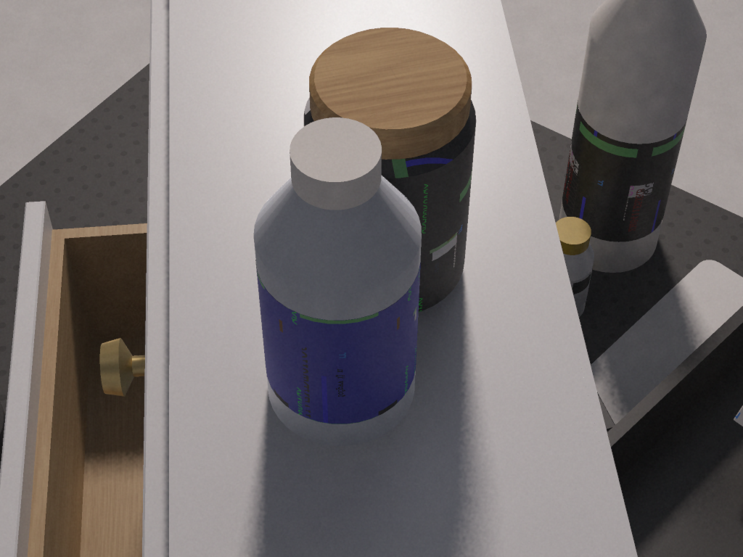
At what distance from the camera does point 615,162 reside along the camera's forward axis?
1.090 m

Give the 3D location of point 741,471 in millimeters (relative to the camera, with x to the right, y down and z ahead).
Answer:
(284, 148, 1052)

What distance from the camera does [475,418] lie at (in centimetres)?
53.5

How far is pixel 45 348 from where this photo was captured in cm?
79.5

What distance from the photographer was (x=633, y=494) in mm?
1038

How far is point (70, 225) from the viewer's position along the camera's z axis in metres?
1.224

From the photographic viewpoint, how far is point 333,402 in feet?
1.657

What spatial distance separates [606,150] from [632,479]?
0.848 ft

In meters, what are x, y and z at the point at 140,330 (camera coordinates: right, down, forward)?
(-0.156, 0.035, 0.927)

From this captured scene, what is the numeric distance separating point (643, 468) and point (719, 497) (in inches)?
2.34

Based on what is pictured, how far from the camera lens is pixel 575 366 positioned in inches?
21.73

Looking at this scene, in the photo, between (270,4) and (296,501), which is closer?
(296,501)

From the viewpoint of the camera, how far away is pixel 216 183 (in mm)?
618

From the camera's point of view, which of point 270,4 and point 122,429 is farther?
point 122,429

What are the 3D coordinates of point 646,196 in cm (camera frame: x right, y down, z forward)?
(22.5, -6.7, 112.1)

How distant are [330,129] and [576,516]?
173 mm

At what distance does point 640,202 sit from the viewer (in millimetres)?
1124

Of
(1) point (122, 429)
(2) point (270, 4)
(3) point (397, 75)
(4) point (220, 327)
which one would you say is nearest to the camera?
(3) point (397, 75)

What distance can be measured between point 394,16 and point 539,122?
186.7 centimetres

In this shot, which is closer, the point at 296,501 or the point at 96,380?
the point at 296,501

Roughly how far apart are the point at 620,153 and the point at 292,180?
672 mm

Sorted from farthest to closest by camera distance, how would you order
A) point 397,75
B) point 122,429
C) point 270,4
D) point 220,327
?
point 122,429 > point 270,4 > point 220,327 > point 397,75

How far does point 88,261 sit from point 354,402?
1.333 ft
